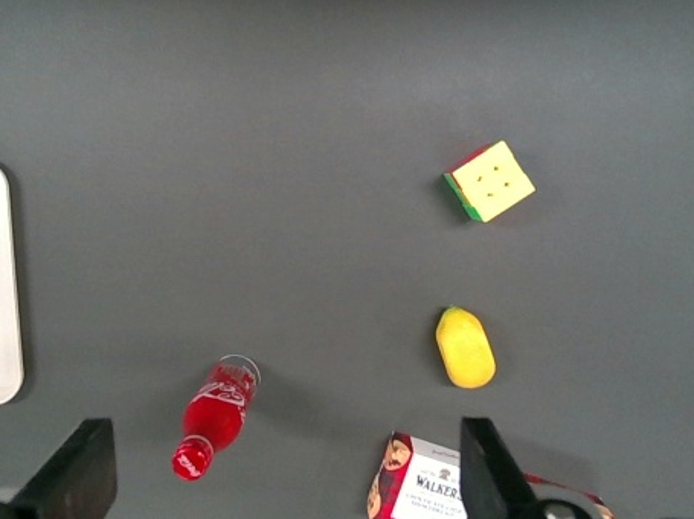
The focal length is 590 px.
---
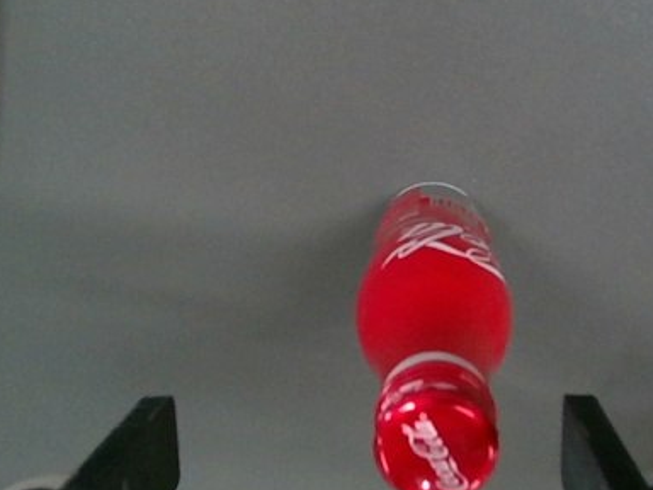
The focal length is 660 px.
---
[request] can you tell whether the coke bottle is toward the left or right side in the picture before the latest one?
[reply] left
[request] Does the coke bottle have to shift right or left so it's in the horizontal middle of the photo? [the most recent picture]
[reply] left
